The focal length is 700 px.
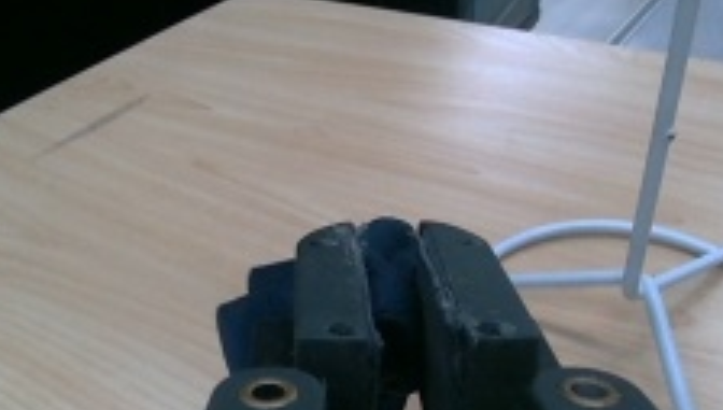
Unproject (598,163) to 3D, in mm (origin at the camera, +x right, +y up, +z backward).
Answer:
(119, 21, -362)

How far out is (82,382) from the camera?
0.26 m

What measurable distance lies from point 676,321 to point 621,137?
0.460ft

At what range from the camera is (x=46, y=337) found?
0.913ft

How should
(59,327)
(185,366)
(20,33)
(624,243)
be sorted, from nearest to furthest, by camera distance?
(185,366) → (59,327) → (624,243) → (20,33)

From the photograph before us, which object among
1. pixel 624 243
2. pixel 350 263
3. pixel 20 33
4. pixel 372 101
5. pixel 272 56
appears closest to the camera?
pixel 350 263

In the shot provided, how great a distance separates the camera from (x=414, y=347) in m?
0.10

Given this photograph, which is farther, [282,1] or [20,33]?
[20,33]

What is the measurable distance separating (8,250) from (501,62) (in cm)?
31.7

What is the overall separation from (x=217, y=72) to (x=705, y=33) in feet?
6.30

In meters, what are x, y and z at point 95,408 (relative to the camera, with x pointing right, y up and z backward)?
(-0.097, -0.074, -0.247)

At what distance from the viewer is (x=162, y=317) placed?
0.933ft

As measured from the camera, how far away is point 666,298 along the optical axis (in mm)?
279

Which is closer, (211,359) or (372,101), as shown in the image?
(211,359)

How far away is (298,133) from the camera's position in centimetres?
40.6

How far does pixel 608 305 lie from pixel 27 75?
1064mm

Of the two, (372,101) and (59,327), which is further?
(372,101)

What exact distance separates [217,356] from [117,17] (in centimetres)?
112.5

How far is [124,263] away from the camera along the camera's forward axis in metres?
0.32

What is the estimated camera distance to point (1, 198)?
368 millimetres

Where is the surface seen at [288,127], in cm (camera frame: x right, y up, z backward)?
(-4.3, 4.5, -41.1)

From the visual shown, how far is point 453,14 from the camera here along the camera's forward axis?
1.51m
